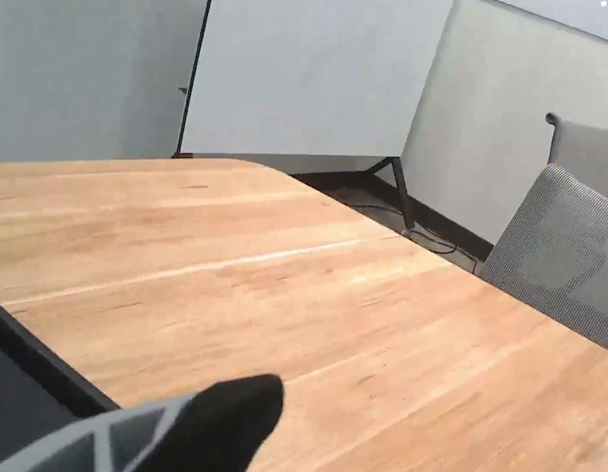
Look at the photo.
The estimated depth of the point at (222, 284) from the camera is 65.6 centimetres.
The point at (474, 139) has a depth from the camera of 276.3 centimetres.
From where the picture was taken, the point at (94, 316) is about 55.5 centimetres away.
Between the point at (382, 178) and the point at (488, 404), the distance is 258.7 centimetres.
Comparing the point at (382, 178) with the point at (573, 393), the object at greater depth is the point at (382, 178).
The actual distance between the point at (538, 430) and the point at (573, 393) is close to 10.7 centimetres.
